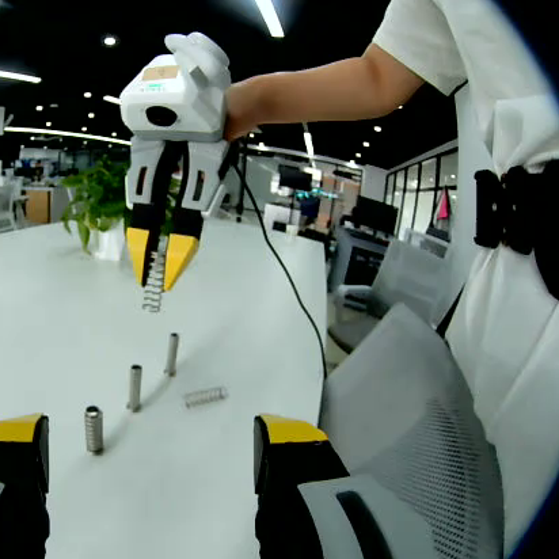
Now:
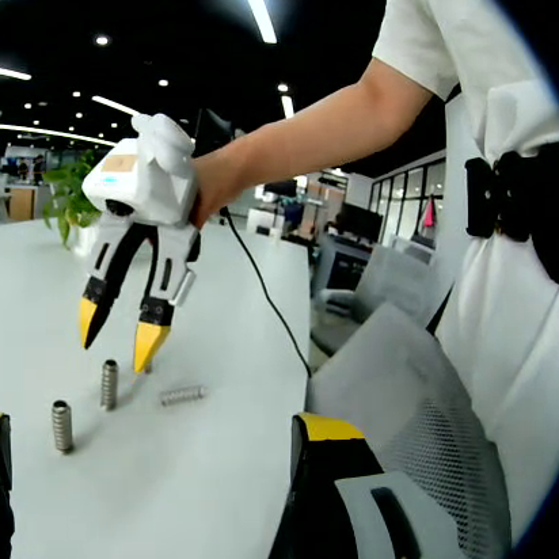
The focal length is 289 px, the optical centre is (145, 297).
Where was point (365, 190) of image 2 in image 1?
[380, 182]
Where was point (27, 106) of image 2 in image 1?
[39, 108]
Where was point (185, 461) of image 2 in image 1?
[207, 460]
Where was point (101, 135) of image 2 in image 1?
[114, 133]
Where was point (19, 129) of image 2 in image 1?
[32, 131]
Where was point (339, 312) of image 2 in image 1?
[357, 307]
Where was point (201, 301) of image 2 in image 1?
[225, 301]
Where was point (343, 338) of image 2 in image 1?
[360, 336]
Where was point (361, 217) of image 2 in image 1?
[376, 211]
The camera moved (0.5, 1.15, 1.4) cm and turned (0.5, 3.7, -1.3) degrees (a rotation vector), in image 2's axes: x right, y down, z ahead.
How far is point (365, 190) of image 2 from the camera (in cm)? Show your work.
In image 1: (380, 182)
Lens distortion: too large to triangulate
Estimated depth ≈ 473.7 cm
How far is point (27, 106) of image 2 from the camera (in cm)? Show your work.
In image 1: (39, 108)
Lens distortion: too large to triangulate
Estimated depth ≈ 472.3 cm
